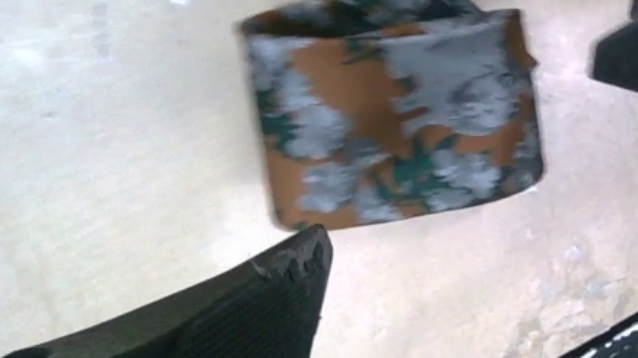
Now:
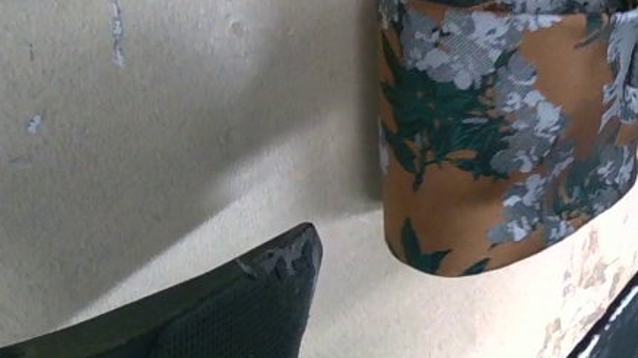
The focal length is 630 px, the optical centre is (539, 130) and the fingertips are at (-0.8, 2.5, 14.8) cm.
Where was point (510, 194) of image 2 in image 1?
[308, 175]
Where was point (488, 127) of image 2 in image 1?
[276, 121]
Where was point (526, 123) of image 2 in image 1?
[310, 120]
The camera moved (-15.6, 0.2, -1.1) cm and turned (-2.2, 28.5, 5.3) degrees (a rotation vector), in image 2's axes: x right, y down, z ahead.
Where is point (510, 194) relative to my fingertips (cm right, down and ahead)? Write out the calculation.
Match in image 1: (308, 175)
Lens distortion: small
With the camera's turn undone = (308, 175) rotated by (2.2, -28.5, -5.3) degrees = (-166, 212)
Shift in x = -166 - 510 = -676 px
Pixels from centre = -166 - 539 = -705 px
Depth = (focal length × move right - pixels from centre × move ahead) / shift = (630 × (-15.6) - (-705) × (-1.1)) / (-676) = (-9828 - 775.5) / (-676) = -10603.5 / (-676) = 15.7 cm
Right of the camera = (x - centre x) × depth / focal length = (510 - 539) × 15.7 / 630 = -0.7 cm
Down from the camera = (y - centre y) × depth / focal length = (194 - 130) × 15.7 / 630 = 1.6 cm
From the fingertips = (right, down, depth) - fingertips = (-0.7, 1.6, 15.7) - (-0.8, 2.5, 14.8) = (0.1, -0.9, 0.9) cm
Is that point where the fingertips would close? maybe
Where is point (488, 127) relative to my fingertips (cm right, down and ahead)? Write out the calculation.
Match in image 1: (276, 121)
Lens distortion: small
With the camera's turn undone = (276, 121) rotated by (2.2, -28.5, -5.3) degrees = (-244, 142)
Shift in x = -244 - 488 = -732 px
Pixels from centre = -244 - 539 = -783 px
Depth = (focal length × move right - pixels from centre × move ahead) / shift = (630 × (-15.6) - (-783) × (-1.1)) / (-732) = (-9828 - 861.3) / (-732) = -10689.3 / (-732) = 14.6 cm
Right of the camera = (x - centre x) × depth / focal length = (488 - 539) × 14.6 / 630 = -1.2 cm
Down from the camera = (y - centre y) × depth / focal length = (127 - 130) × 14.6 / 630 = -0.1 cm
From the fingertips = (right, down, depth) - fingertips = (-1.2, -0.1, 14.6) - (-0.8, 2.5, 14.8) = (-0.4, -2.6, -0.2) cm
Is that point where the fingertips would close? no
